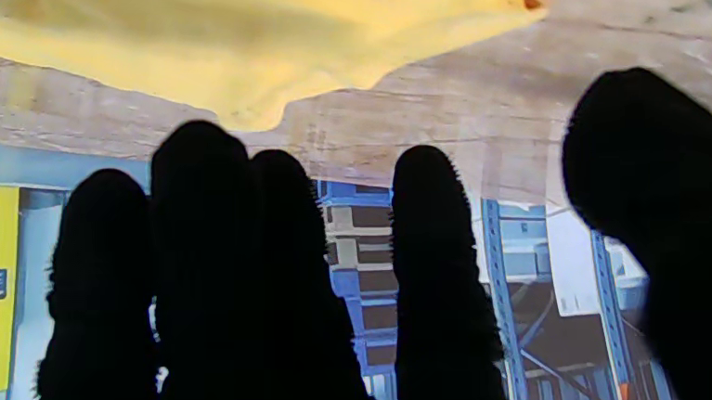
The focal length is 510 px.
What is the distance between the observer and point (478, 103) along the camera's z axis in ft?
0.785

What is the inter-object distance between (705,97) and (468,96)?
0.099 m

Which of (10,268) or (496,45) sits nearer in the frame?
(496,45)

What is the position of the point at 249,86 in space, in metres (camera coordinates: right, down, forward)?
(-0.047, -0.049, 0.218)

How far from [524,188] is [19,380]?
411 mm

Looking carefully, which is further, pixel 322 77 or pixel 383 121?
pixel 383 121

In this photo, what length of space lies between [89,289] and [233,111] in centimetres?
15.9

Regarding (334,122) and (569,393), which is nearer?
(334,122)

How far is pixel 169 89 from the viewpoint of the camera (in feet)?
0.729

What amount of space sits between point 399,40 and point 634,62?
8.9 centimetres

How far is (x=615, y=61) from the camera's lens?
0.192 meters

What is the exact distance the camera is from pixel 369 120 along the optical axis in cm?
26.9

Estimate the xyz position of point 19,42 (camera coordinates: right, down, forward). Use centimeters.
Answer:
(-12.3, -5.8, 17.6)

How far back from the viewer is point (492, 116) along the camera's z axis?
0.258m

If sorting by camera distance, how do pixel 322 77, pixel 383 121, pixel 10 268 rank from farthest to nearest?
pixel 10 268
pixel 383 121
pixel 322 77

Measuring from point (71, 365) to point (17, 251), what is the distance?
0.310 meters

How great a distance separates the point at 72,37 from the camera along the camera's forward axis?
0.175 m

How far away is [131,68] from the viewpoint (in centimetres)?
20.1

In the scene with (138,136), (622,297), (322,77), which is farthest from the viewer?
(622,297)

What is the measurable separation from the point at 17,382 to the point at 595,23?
0.391m

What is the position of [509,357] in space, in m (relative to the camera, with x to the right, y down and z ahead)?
(0.146, 0.151, 0.498)

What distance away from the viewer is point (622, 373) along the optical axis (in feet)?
1.851

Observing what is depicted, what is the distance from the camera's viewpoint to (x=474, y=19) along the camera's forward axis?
163 mm
